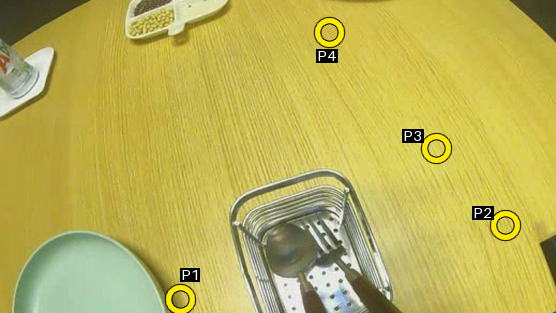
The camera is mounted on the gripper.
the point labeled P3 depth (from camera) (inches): 11.8
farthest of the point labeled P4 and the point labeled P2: point labeled P4
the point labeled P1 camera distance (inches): 10.7
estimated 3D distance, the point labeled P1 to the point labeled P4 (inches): 14.8
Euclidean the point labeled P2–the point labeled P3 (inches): 4.1
